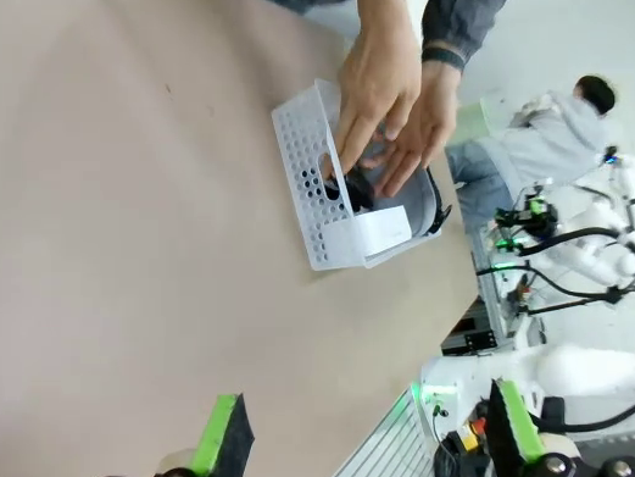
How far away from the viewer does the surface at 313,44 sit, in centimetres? 62.4 centimetres from the camera.
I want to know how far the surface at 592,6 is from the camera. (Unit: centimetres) The depth is 219.4 centimetres.
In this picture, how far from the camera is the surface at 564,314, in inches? Somewhere near 105.9 inches.
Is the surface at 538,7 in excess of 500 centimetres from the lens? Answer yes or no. No.
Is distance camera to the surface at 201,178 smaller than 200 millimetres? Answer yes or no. No.
